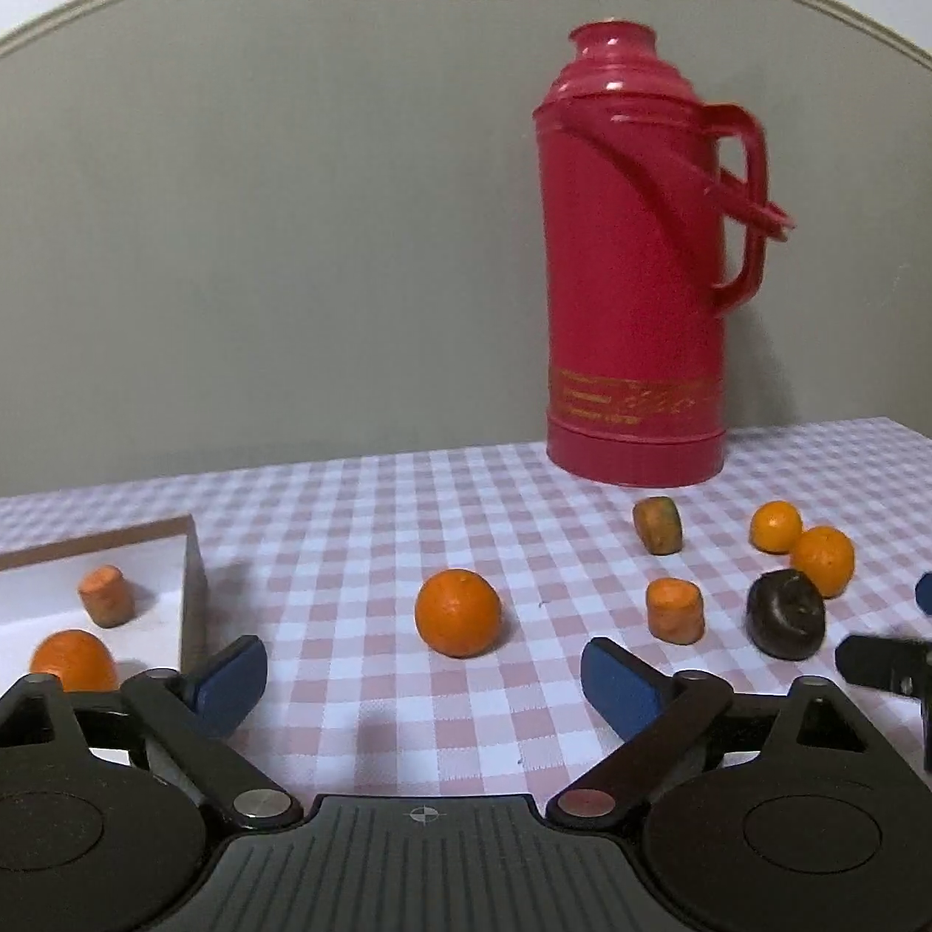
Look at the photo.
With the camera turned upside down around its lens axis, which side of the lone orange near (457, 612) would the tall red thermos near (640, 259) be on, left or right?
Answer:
left
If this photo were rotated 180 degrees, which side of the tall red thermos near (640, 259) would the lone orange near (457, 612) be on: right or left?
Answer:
right
